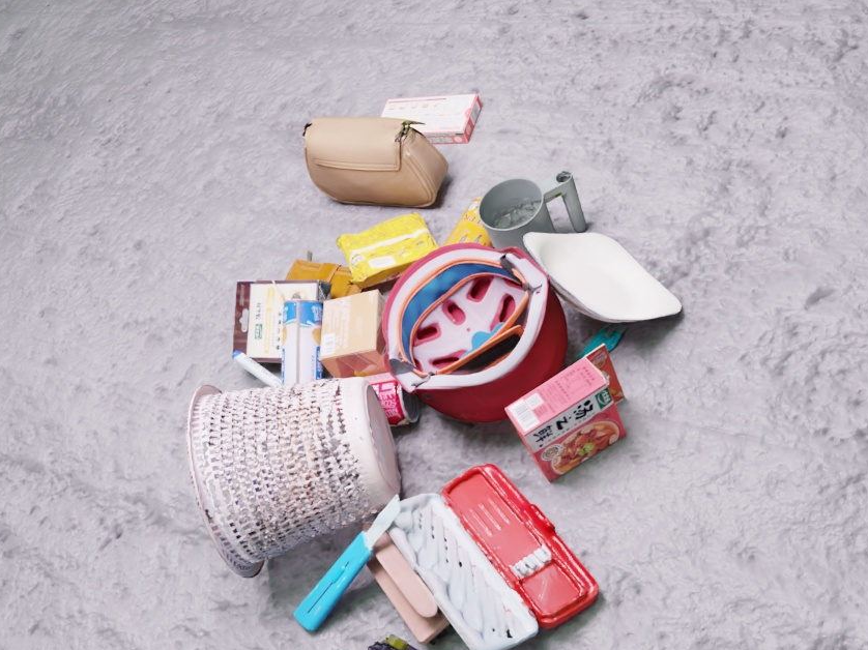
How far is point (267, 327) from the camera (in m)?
1.262
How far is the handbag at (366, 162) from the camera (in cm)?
135.6
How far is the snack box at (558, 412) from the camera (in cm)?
102.4
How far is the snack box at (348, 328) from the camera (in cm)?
121.1
